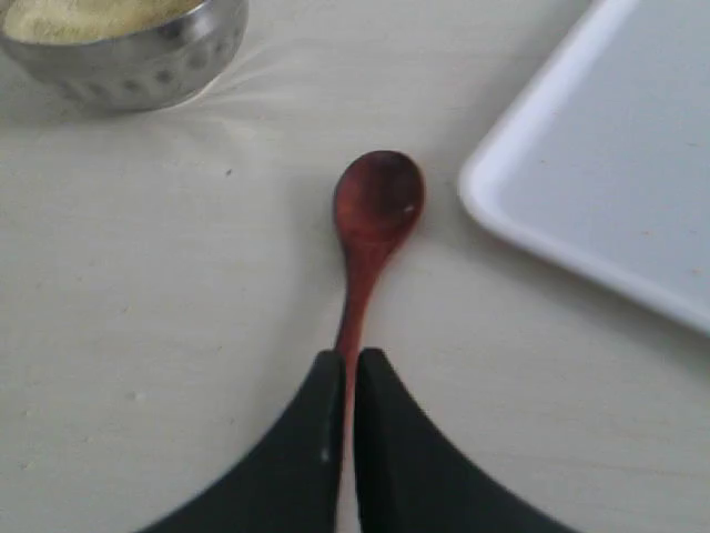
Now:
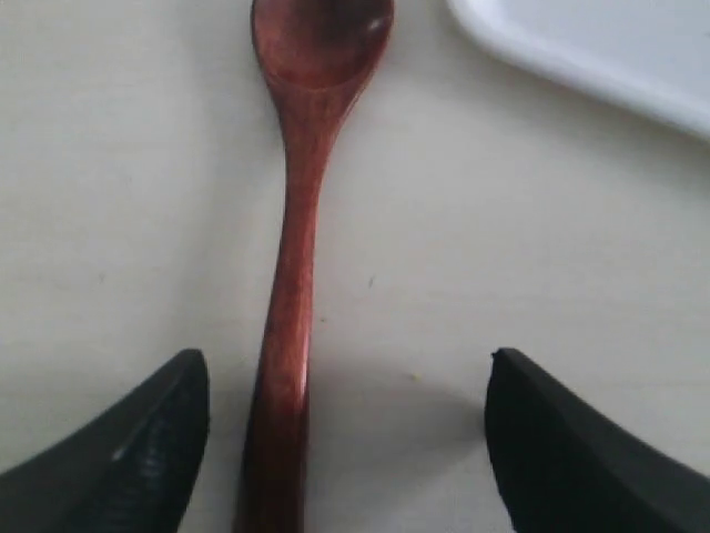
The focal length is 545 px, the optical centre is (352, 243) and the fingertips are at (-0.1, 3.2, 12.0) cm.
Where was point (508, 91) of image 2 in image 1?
[501, 258]
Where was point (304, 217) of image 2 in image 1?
[356, 319]
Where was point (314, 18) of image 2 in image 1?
[374, 201]
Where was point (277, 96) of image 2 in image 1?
[345, 245]
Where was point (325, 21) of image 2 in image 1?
[380, 203]
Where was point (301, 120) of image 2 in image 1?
[359, 261]
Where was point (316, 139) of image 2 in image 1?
[368, 273]
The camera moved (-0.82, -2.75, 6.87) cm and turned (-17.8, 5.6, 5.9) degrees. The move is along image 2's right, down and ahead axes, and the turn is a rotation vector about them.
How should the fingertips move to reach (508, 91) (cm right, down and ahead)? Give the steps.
Match in image 1: (501, 258)
Lens distortion: small
Corrected for the turn = (501, 258) rotated by (17.8, -5.6, -5.9) degrees = (442, 73)
Parallax in x = 442 - 508 = -66 px
Pixels from centre = 442 - 352 = 90 px
Depth = (focal length × move right - pixels from centre × move ahead) / parallax = (545 × (-0.82) - 90 × 6.87) / (-66) = (-446.9 - 618.3) / (-66) = -1065.2 / (-66) = 16.1 cm
Right of the camera = (x - centre x) × depth / focal length = (508 - 352) × 16.1 / 545 = 4.6 cm
Down from the camera = (y - centre y) × depth / focal length = (91 - 243) × 16.1 / 545 = -4.5 cm
From the fingertips = (right, down, depth) - fingertips = (4.6, -4.5, 16.1) - (-0.1, 3.2, 12.0) = (4.7, -7.7, 4.1) cm
Between the fingers? no
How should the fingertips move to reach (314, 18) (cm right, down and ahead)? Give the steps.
Match in image 1: (374, 201)
Lens distortion: small
Corrected for the turn = (374, 201) rotated by (17.8, -5.6, -5.9) degrees = (306, 21)
Parallax in x = 306 - 314 = -8 px, too small to triangulate
Depth ≈ 15.8 cm
Right of the camera = (x - centre x) × depth / focal length = (314 - 352) × 15.8 / 545 = -1.1 cm
Down from the camera = (y - centre y) × depth / focal length = (18 - 243) × 15.8 / 545 = -6.5 cm
From the fingertips = (right, down, depth) - fingertips = (-1.1, -6.5, 15.8) - (-0.1, 3.2, 12.0) = (-1.0, -9.7, 3.8) cm
Between the fingers? no
